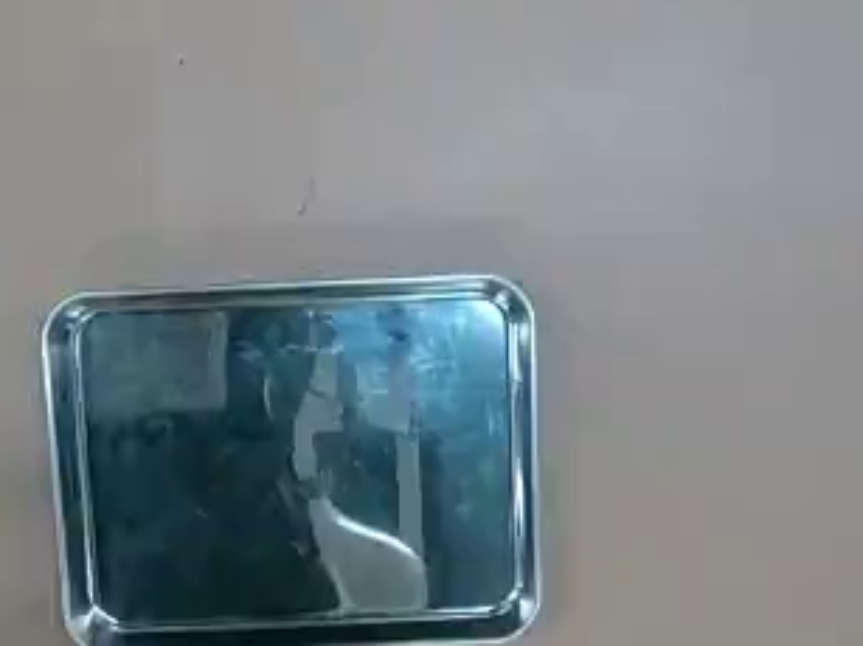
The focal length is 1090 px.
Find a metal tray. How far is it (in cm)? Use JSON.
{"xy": [296, 464], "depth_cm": 60.7}
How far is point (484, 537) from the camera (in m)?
0.61
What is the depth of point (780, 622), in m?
0.62
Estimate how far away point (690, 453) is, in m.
0.61
